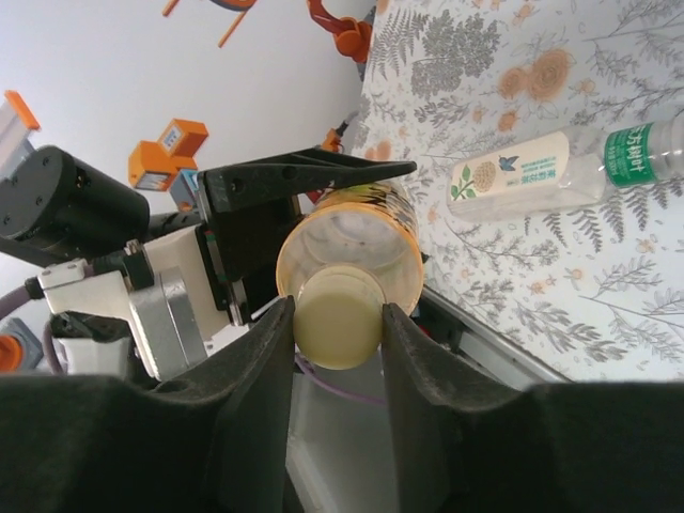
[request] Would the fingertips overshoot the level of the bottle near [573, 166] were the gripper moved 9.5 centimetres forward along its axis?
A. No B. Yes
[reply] A. No
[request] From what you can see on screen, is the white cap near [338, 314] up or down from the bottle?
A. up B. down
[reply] B. down
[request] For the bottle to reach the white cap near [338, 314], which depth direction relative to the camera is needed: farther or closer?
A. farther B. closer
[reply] B. closer
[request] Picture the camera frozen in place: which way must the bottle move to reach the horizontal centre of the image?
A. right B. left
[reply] B. left
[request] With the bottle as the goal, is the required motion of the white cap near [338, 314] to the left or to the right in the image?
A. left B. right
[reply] B. right
